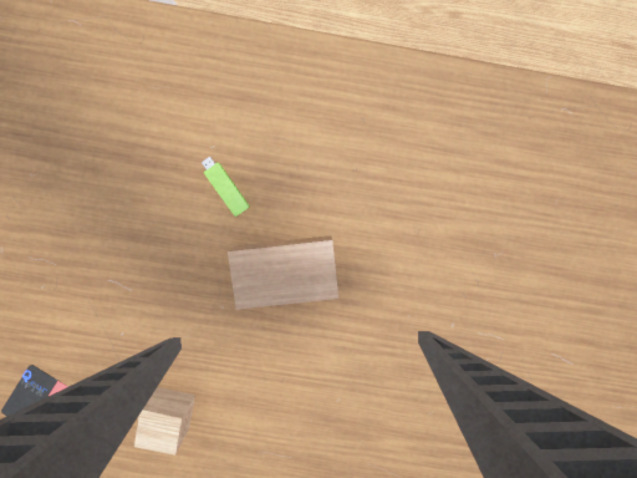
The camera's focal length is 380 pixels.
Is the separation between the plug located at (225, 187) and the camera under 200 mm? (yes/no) no
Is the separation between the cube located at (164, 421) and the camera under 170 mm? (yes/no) no
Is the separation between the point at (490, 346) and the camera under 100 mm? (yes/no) no
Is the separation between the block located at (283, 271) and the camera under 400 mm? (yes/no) yes
